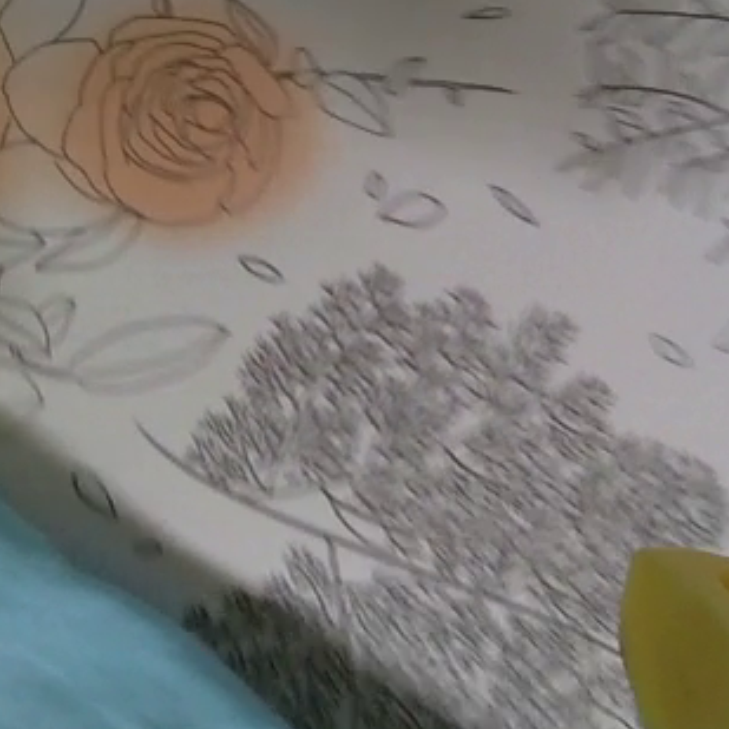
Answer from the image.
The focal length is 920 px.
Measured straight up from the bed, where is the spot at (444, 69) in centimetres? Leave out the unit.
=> 0
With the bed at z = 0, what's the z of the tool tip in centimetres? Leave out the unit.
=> 3
